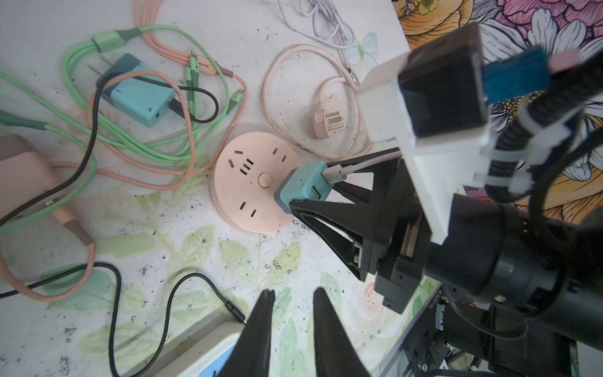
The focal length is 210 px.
depth of point (x=441, y=351) relative to the teal charger seen at (x=298, y=189), how much more
Answer in millimetres. Tell me briefly.

Measured from the camera, point (x=441, y=351) sits behind the teal charger seen at (x=298, y=189) by 153 mm.

Any idea how far point (x=441, y=351) is from the teal charger seen at (x=298, y=189)? Answer in millimetres. Tell me briefly.

As the crow flies, point (x=441, y=351) to the teal charger seen at (x=298, y=189) is 362 mm.

Give the depth of point (x=301, y=72) relative to the camera. Answer in millimetres. Tell me briefly.

Along the camera's viewing axis, point (x=301, y=72) is 308 mm out.

I want to know how far point (x=222, y=26) is from the camera. Answer in millimetres. Tell me briefly.

The distance between the lens and point (x=222, y=26) is 261 mm.

